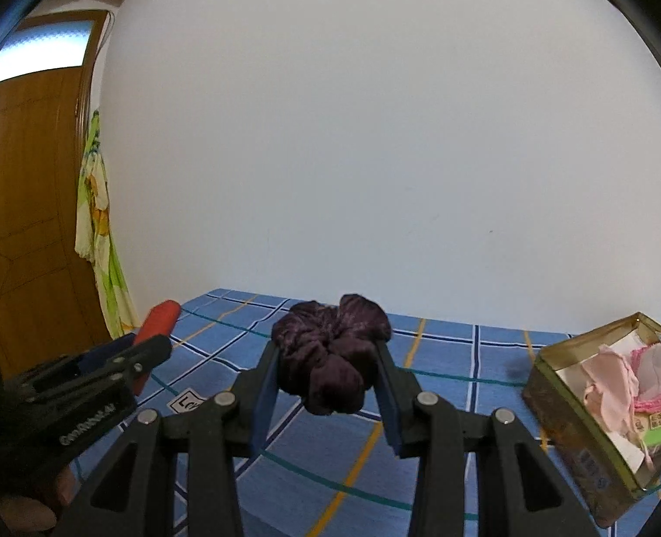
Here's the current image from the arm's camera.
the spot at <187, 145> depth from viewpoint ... 520 millimeters.
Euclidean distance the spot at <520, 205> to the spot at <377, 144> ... 210 millimeters.
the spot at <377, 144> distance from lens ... 339 millimeters.
